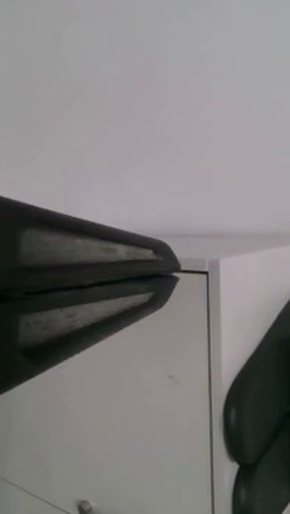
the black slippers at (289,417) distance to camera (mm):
363
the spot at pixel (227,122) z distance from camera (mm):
537
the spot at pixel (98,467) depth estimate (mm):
376
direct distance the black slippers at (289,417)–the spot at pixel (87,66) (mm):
521
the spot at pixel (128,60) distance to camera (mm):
604
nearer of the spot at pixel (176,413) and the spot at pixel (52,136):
spot at pixel (176,413)
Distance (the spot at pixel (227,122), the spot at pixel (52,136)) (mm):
290
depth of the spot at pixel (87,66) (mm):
646
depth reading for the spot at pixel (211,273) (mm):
284
